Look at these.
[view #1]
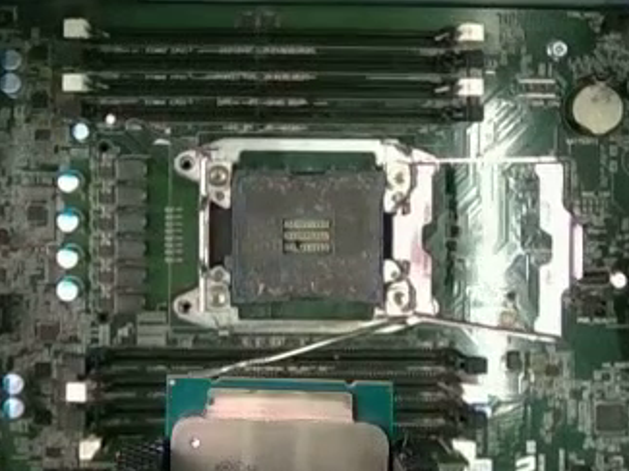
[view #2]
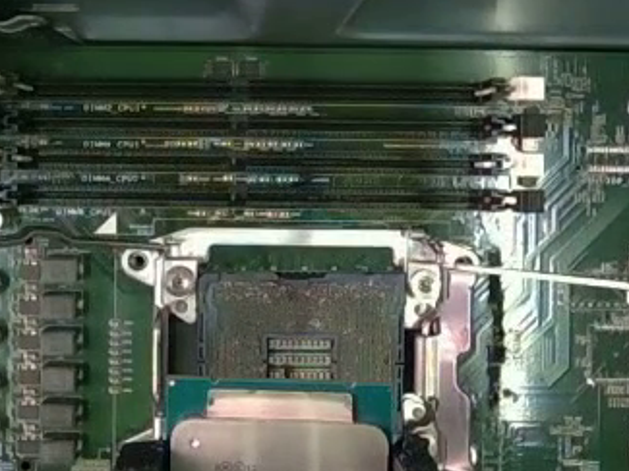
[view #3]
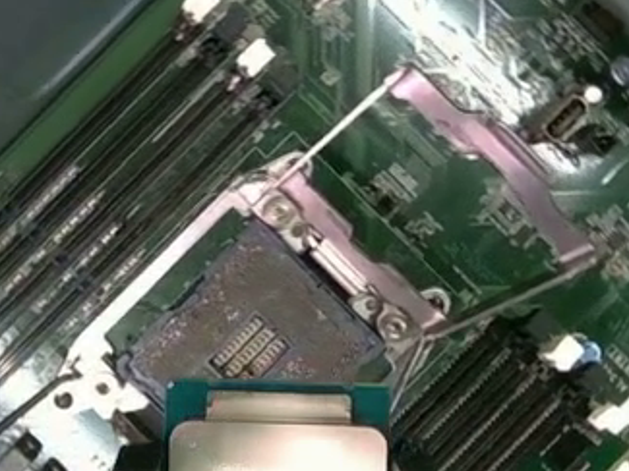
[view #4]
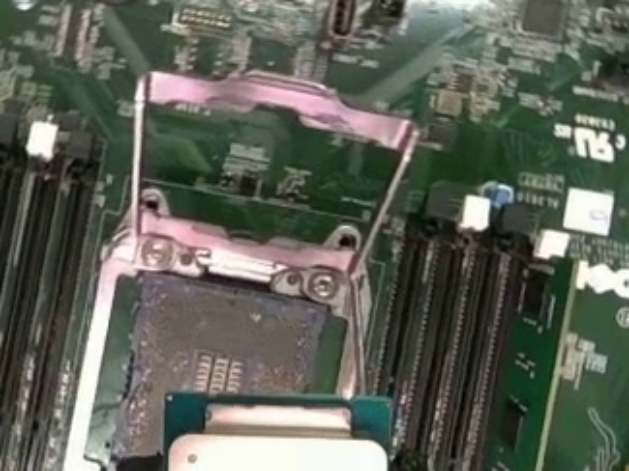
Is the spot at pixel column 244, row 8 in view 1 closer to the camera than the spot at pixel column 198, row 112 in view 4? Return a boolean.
false
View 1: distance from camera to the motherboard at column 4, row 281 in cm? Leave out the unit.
28.9
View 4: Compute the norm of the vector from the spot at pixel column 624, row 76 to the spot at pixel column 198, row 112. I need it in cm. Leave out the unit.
12.0
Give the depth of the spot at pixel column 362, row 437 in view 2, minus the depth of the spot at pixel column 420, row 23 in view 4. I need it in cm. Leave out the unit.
-6.5
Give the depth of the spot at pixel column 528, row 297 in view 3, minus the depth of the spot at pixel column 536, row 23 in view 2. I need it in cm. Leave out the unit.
3.1
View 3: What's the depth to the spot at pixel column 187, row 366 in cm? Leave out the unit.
21.8
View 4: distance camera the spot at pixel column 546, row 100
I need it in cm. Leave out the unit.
22.4
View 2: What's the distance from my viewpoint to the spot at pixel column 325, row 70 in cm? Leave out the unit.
21.9
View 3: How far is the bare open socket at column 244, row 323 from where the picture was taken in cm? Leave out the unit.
22.0
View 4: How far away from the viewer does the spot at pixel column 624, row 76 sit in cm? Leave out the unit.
22.3
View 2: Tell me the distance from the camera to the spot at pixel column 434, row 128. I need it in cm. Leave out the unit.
22.3
